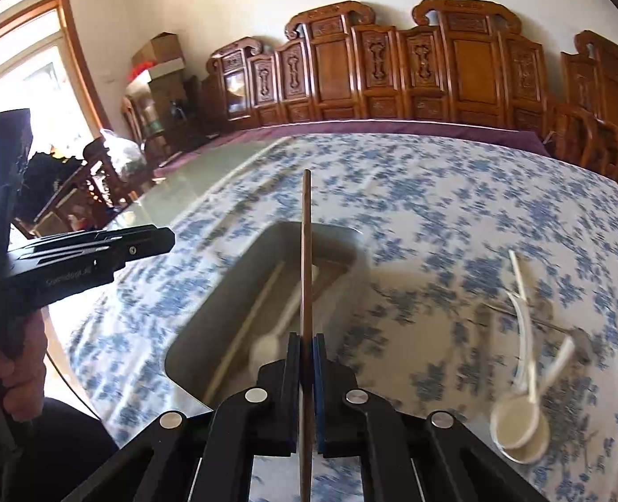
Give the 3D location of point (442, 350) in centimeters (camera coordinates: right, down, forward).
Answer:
(11.6, 8.4, 20.4)

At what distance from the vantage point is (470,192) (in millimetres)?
373

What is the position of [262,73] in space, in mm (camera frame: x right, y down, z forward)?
(-277, -1089, 1396)

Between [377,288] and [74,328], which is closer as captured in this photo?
[377,288]

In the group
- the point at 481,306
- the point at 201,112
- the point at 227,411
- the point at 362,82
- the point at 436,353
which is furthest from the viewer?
the point at 201,112

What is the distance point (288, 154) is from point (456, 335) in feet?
1.880

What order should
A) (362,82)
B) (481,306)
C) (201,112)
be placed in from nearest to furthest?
(481,306) < (362,82) < (201,112)

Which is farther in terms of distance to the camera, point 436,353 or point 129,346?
point 129,346

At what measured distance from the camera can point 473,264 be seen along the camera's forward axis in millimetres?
267

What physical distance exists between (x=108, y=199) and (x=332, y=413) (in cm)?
169.2

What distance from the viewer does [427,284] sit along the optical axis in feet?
0.864

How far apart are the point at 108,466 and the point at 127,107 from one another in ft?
7.286

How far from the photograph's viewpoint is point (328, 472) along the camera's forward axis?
0.149m

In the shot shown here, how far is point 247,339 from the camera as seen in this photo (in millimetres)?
260

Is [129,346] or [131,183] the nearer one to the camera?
[129,346]

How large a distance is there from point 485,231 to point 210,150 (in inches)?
37.49

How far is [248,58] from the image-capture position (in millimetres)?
1376

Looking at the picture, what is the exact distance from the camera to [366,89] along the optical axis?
1.156m

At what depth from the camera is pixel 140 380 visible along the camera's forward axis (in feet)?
0.792

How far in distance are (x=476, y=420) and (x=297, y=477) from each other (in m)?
0.143

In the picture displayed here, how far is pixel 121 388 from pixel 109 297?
8.24 inches

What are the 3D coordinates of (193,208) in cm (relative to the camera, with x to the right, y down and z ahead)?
(-24.6, -9.4, 54.5)

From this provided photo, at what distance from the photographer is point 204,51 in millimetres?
1489
